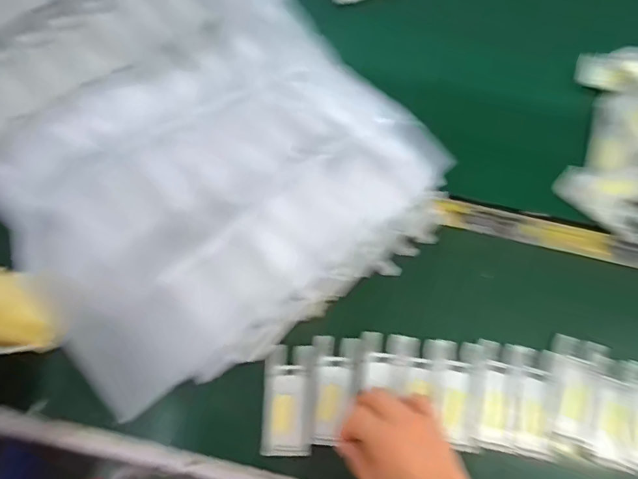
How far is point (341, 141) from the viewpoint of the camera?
1.616 feet

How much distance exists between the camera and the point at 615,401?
1.597ft

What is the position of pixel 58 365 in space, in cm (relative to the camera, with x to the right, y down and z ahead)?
(-27.7, 13.4, 49.0)

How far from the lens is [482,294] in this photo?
1.931 ft

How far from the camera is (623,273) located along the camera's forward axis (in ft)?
1.68

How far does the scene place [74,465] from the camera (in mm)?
1024

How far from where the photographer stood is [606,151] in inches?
22.46

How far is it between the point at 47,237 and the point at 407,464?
0.37 meters

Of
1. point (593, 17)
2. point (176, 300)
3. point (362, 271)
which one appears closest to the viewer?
point (176, 300)

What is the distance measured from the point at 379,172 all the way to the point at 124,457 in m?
0.39

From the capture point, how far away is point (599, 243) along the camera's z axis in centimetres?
53.1

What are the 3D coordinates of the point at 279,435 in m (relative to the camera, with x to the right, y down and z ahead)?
(-0.039, 0.196, 0.460)

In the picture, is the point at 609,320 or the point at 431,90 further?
the point at 431,90

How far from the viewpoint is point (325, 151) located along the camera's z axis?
0.48 m

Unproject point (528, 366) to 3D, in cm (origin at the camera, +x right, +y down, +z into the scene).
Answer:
(22.4, 13.6, 49.2)

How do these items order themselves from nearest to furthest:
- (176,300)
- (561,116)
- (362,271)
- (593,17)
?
(176,300), (362,271), (561,116), (593,17)

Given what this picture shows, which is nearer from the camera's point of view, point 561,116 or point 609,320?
point 609,320

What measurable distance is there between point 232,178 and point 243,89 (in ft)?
0.36

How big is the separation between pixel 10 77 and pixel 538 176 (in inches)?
24.41

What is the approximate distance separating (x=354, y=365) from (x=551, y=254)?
0.28m

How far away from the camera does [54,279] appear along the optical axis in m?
0.42

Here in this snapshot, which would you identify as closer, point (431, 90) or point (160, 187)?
point (160, 187)

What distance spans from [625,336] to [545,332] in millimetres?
81
